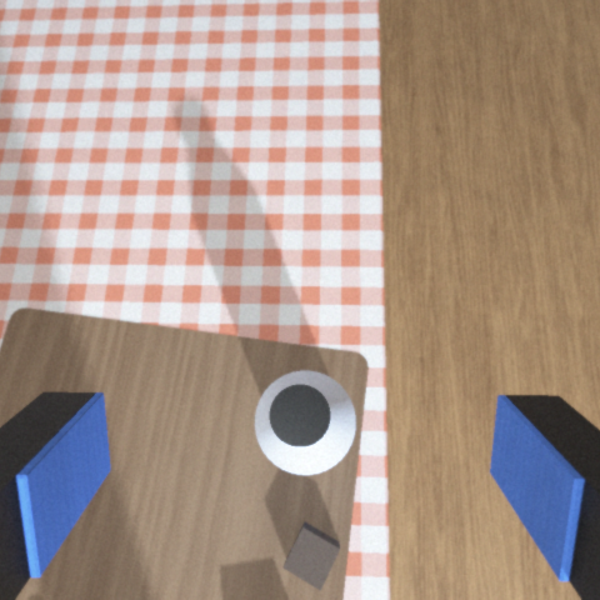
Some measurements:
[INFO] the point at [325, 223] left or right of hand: right
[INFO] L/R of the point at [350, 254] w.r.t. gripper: right
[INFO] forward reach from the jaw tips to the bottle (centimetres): 12
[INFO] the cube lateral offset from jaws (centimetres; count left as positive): -1
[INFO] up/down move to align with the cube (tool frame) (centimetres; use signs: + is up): -21
